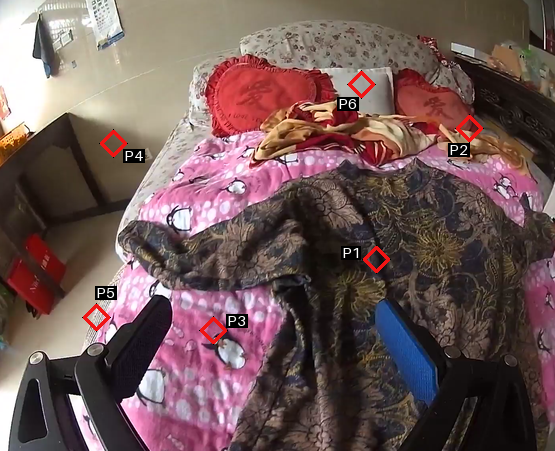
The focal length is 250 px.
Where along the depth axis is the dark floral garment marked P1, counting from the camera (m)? 0.317
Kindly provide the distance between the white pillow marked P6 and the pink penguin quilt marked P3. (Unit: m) 0.871
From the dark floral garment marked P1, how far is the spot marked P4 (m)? 1.571
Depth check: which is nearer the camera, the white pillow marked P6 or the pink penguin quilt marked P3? pink penguin quilt
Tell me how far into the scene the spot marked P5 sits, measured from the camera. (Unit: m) 0.317
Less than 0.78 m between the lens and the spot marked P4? Nope.
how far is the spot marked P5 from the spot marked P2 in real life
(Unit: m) 1.281
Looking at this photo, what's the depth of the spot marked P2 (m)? 0.704
